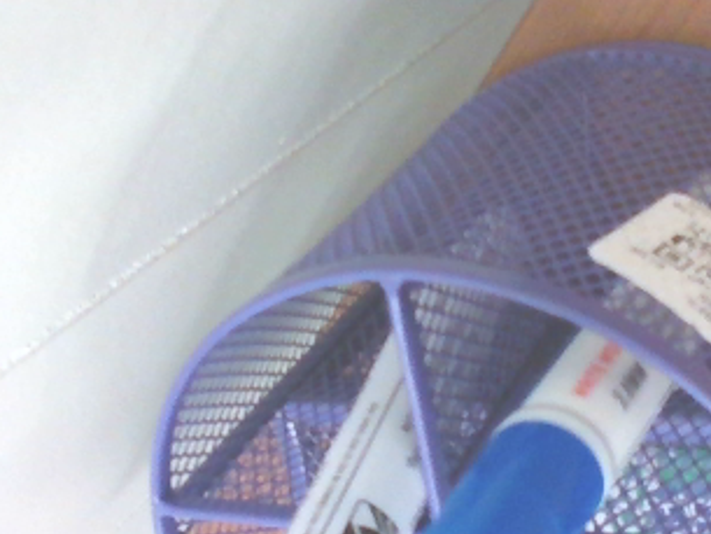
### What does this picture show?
It shows a purple mesh holder with dividers lying on its side, with a blue-capped white marker and another white item inside, next to a pale surface.

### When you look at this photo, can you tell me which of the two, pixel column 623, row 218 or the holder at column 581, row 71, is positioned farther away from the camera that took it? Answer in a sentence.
For pixel column 623, row 218 versus the holder at column 581, row 71, the deeper object is the holder at column 581, row 71.

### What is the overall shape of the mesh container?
It is a cylinder.

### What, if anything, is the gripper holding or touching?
No gripper is visible in the photo, so nothing can be seen being held or touched.

